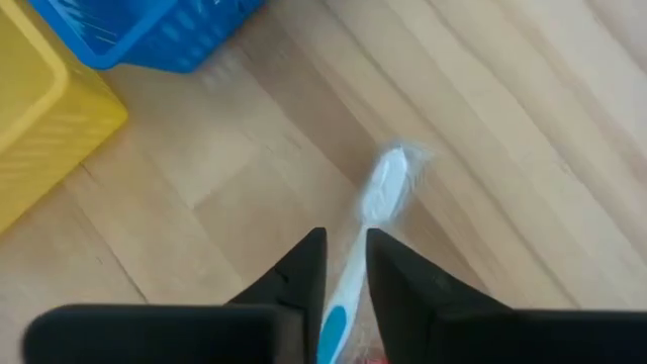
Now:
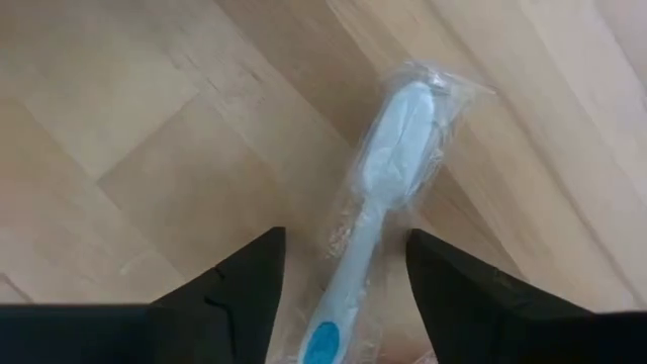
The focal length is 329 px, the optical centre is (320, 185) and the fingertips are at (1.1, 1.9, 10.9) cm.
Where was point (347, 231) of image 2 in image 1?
[352, 243]
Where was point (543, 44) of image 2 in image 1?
[485, 125]
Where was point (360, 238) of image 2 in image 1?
[360, 246]
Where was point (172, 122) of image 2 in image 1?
[241, 172]
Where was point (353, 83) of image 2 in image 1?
[358, 149]
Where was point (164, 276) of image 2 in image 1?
[227, 277]
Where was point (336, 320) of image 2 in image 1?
[344, 304]
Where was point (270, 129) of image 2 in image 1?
[305, 178]
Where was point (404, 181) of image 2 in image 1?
[387, 211]
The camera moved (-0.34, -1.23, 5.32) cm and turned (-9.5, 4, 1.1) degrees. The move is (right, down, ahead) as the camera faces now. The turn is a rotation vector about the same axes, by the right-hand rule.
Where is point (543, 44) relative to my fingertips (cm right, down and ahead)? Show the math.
Match in image 1: (485, 125)
Lens distortion: small
Corrected for the turn = (485, 125) rotated by (9.5, -4, -1.1) degrees = (462, 66)
Shift in x = 462 - 543 = -81 px
Pixels from centre = 462 - 320 = 142 px
Depth = (focal length * move right - pixels from centre * move ahead) / shift = (329 * (-0.34) - 142 * 5.32) / (-81) = (-111.86 - 755.44) / (-81) = -867.3 / (-81) = 10.7 cm
Right of the camera = (x - centre x) * depth / focal length = (543 - 320) * 10.7 / 329 = 7.3 cm
Down from the camera = (y - centre y) * depth / focal length = (44 - 185) * 10.7 / 329 = -4.6 cm
From the fingertips = (right, down, depth) - fingertips = (7.3, -4.6, 10.7) - (1.1, 1.9, 10.9) = (6.2, -6.5, -0.2) cm
Between the fingers? no
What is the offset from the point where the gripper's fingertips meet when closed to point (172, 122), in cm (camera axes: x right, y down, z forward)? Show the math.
Match in image 1: (241, 172)
Lens distortion: small
Corrected for the turn = (241, 172) rotated by (9.5, -4, -1.1) degrees = (214, 117)
Shift in x = 214 - 172 = 42 px
Pixels from centre = 214 - 320 = -106 px
Depth = (focal length * move right - pixels from centre * move ahead) / shift = (329 * (-0.34) - (-106) * 5.32) / 42 = (-111.86 - (-563.92)) / 42 = 452.06 / 42 = 10.8 cm
Right of the camera = (x - centre x) * depth / focal length = (172 - 320) * 10.8 / 329 = -4.9 cm
Down from the camera = (y - centre y) * depth / focal length = (122 - 185) * 10.8 / 329 = -2.1 cm
From the fingertips = (right, down, depth) - fingertips = (-4.9, -2.1, 10.8) - (1.1, 1.9, 10.9) = (-6.0, -4.0, -0.1) cm
Between the fingers? no
